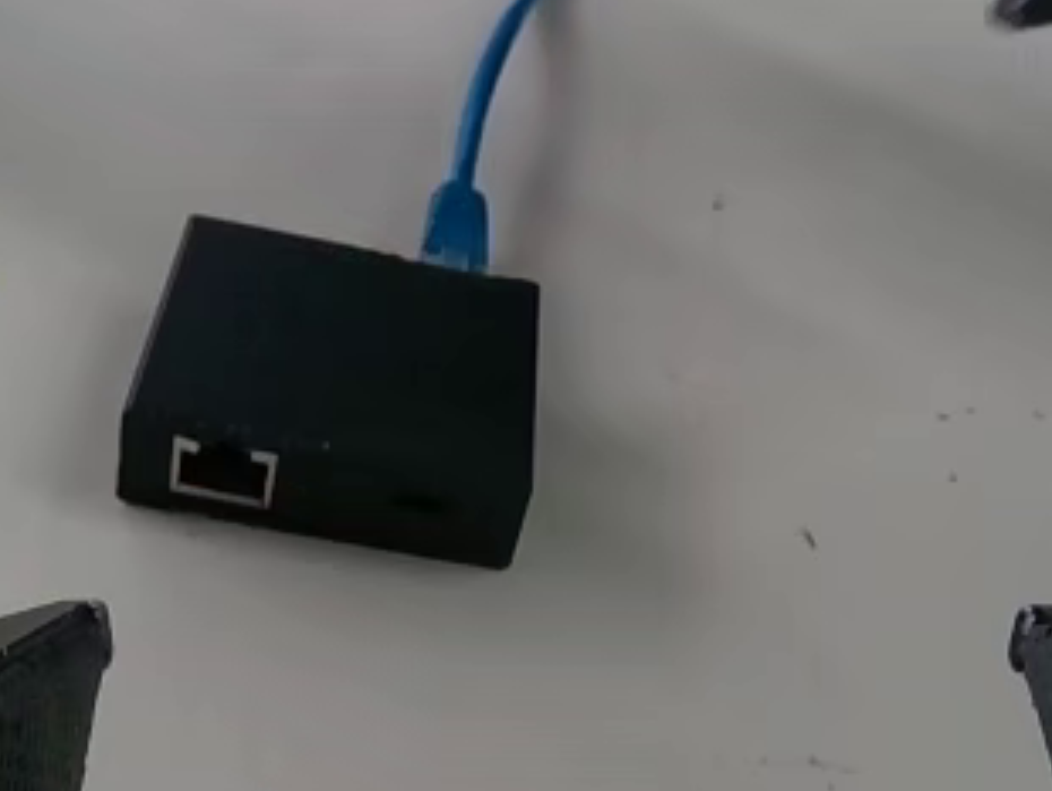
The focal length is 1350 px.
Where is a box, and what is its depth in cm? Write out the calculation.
Location: (334, 388)
Edges: (143, 356), (534, 428)
Span in pixels = sqrt((534 - 143)^2 + (428 - 356)^2) = 398 px
Actual span ≈ 5.4 cm
Depth = focal length * actual span / span in pixels = 1350 * 5.4 / 398 = 18.3 cm
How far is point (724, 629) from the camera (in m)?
0.190
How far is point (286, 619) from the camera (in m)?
0.178
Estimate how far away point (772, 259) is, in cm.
25.2
